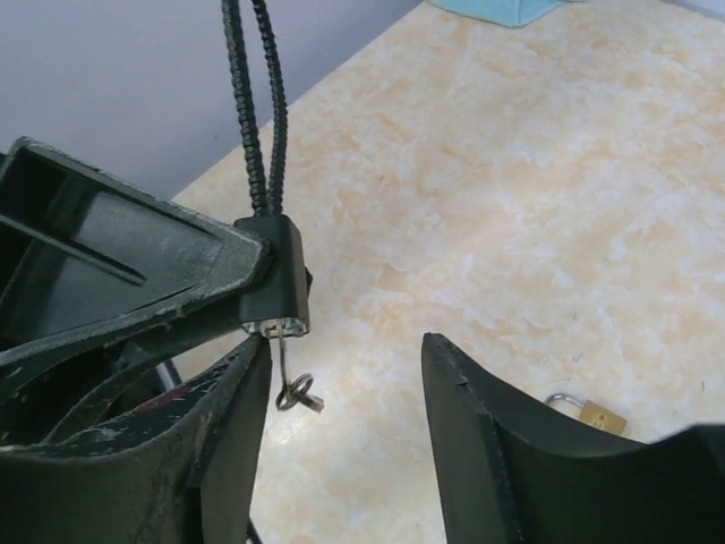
farther object (pixel (92,66) | pixel (60,269)) ... pixel (92,66)
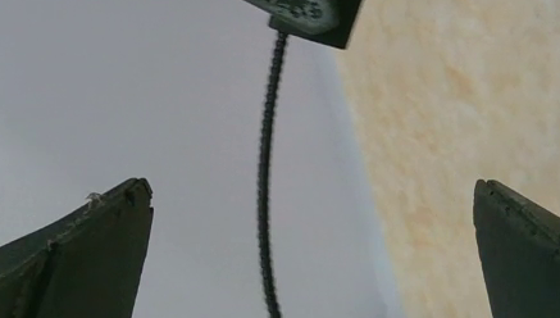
farther object (pixel (365,282) | pixel (492,139)) ... pixel (365,282)
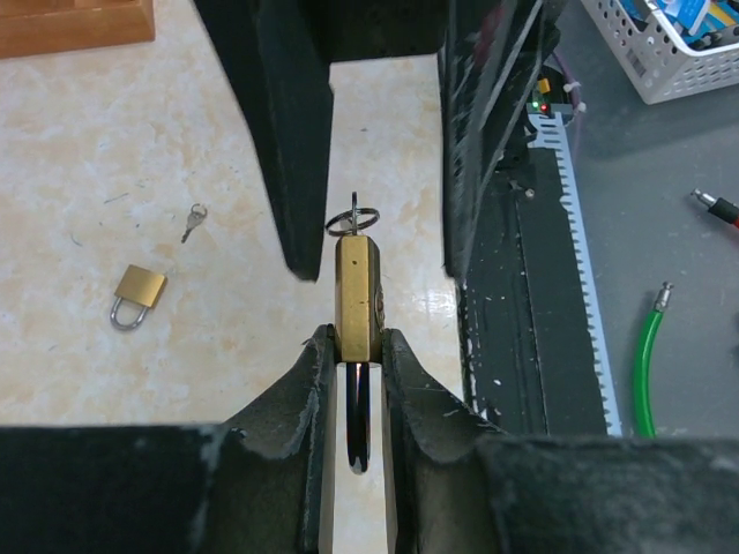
farther object (pixel (457,120) | pixel (618,330)) ... pixel (618,330)
